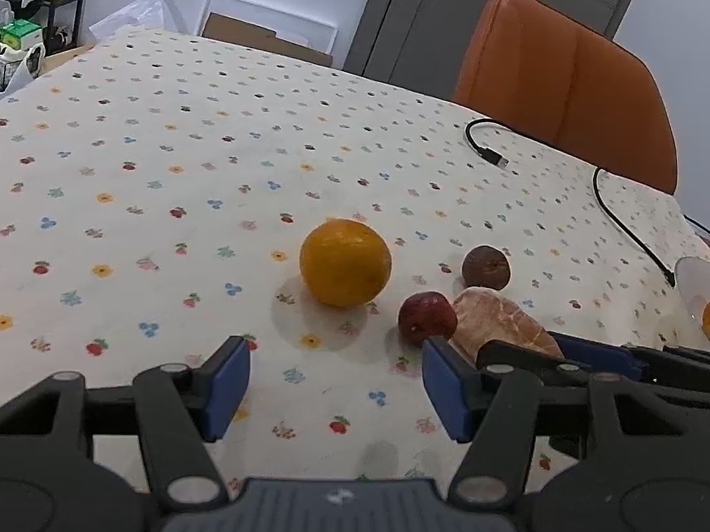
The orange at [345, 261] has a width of 3.8 cm.
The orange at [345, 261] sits 19.6 cm from the camera.
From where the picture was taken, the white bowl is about 31.3 cm away.
